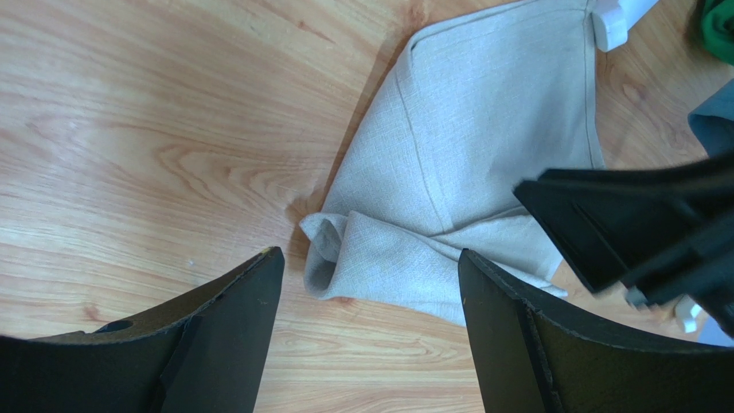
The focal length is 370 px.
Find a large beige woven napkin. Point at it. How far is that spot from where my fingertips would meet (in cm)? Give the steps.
Where the fingertips would meet: pixel (370, 257), depth: about 14.9 cm
Large beige woven napkin: pixel (480, 115), depth: about 25.9 cm
Forward = object depth - fingertip depth = 25.9 - 14.9 = 11.0 cm
Right of the fingertips: about 7.6 cm
Down from the fingertips: about -8.5 cm
Total distance = sqrt(forward^2 + right^2 + down^2) = sqrt(11.0^2 + 7.6^2 + (-8.5)^2) = 15.8 cm
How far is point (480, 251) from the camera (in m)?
0.293
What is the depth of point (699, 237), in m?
0.173
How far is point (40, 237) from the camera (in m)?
0.153
